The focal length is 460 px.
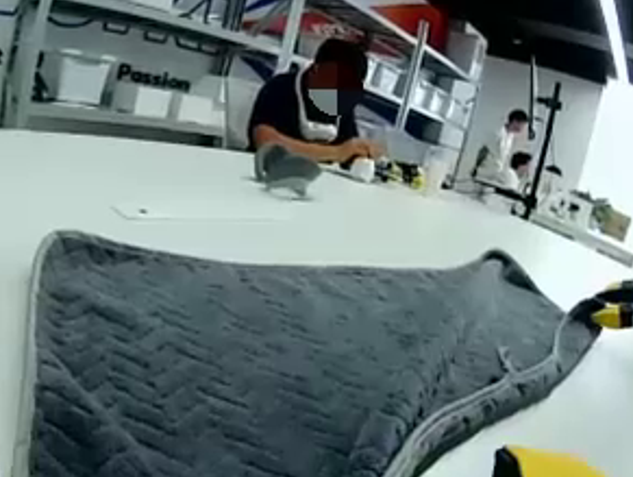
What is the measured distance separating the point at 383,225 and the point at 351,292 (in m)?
0.445

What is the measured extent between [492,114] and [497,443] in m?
6.373

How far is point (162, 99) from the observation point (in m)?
2.290

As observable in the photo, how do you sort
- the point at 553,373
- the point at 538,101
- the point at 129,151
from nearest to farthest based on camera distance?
the point at 553,373
the point at 129,151
the point at 538,101

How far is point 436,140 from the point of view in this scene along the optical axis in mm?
5120

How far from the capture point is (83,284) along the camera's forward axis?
306mm

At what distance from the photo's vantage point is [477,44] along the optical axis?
4.789 meters

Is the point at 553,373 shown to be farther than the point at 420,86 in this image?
No

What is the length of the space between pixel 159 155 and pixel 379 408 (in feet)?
2.749

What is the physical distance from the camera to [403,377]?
312 mm

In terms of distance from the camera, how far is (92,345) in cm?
24.5

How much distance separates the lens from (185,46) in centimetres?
279.0

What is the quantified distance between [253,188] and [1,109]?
2.102m

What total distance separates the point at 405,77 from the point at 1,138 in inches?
143.49

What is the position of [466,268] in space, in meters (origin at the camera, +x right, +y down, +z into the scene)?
(0.228, 0.045, 0.667)

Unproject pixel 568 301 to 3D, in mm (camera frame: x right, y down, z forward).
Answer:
(452, 108, 721)

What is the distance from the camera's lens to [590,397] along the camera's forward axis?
383mm

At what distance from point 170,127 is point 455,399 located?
7.541 feet

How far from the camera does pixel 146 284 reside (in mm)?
341

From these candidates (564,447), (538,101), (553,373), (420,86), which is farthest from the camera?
(420,86)

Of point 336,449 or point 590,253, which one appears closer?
point 336,449

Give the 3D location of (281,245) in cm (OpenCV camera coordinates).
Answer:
(-4.4, 0.8, 57.5)

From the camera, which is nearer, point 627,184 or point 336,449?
point 336,449
